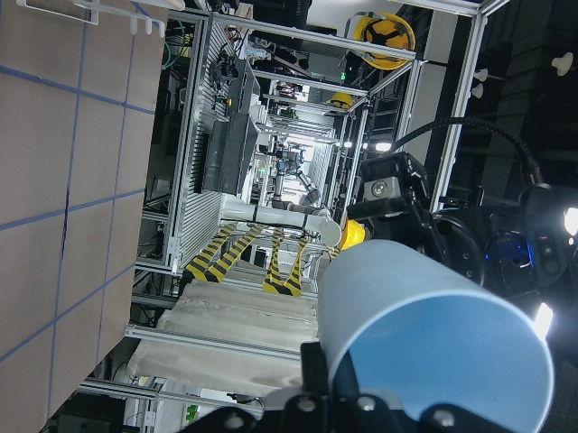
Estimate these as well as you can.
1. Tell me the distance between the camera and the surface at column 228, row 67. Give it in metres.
2.130 metres.
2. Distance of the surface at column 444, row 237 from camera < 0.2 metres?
Nope.
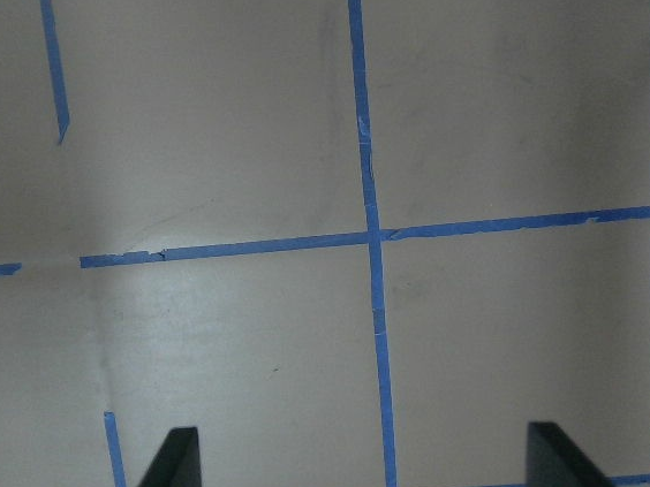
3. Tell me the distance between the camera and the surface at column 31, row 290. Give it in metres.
0.460 metres.
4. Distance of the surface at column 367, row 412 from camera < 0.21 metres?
Nope.
